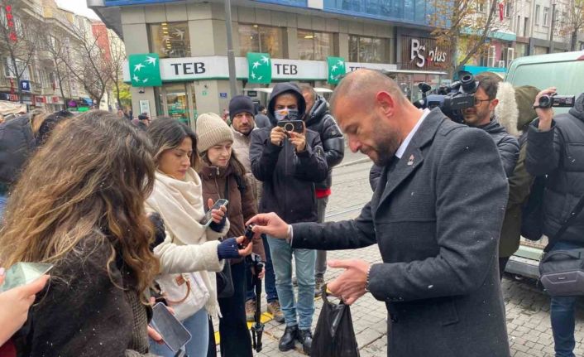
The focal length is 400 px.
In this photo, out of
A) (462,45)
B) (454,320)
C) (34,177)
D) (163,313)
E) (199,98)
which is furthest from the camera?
(462,45)

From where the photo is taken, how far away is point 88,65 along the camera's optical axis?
2481 cm

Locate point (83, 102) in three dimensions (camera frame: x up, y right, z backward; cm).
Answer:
(828, -2265, -4309)

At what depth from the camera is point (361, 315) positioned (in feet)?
12.8

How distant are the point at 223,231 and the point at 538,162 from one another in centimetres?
214

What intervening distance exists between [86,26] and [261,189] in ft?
208

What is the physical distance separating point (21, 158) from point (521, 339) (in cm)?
426

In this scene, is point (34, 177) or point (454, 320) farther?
point (454, 320)

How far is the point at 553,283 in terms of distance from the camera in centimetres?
254

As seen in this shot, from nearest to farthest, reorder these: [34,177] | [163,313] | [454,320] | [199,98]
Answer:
[34,177] < [454,320] < [163,313] < [199,98]

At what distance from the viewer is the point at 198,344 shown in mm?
2457

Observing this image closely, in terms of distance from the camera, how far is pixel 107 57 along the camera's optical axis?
99.1ft

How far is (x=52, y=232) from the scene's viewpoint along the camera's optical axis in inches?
44.8

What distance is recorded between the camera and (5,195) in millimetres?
3008

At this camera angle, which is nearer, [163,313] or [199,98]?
[163,313]

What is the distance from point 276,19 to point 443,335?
19.4m

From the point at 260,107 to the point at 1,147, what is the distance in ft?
29.7

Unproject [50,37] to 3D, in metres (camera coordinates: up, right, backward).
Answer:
(8.43, -14.46, -23.73)

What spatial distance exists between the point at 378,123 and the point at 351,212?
5886mm

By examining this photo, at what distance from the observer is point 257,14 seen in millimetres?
18328

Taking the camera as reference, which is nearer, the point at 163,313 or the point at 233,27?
the point at 163,313

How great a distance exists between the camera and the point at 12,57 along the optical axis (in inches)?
709

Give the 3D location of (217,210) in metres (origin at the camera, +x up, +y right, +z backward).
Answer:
(-0.20, -0.46, -2.46)
